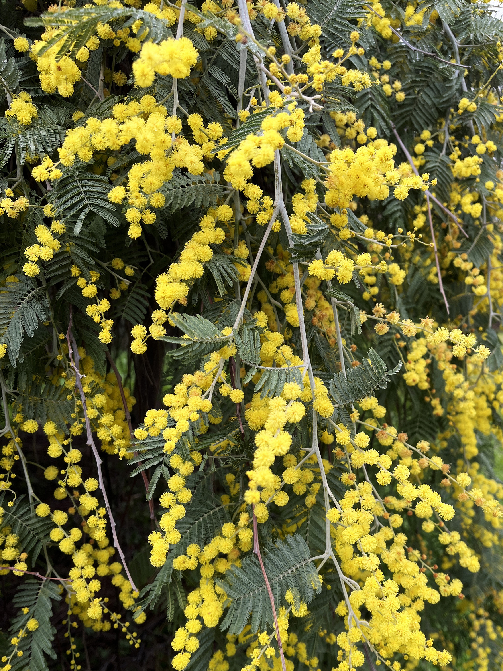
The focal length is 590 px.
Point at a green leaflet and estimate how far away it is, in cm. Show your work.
Location: (88, 24)
Edge pixels: (27, 24), (164, 20)
Span in the image = sqrt((164 - 27)^2 + (24 - 20)^2) = 137 px
True span: about 7.8 cm
Distance from the camera = focal length * true span / span in the image = 590 * 7.8 / 137 = 33.6 cm
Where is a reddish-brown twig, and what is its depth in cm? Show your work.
Location: (90, 440)
Edge pixels: (70, 305), (135, 591)
Span in the image = sqrt((135 - 70)^2 + (591 - 305)^2) = 293 px
True span: about 21.7 cm
Distance from the camera = focal length * true span / span in the image = 590 * 21.7 / 293 = 43.7 cm
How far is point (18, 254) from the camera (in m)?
0.44
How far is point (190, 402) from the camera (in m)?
0.34
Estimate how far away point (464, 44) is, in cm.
54.8
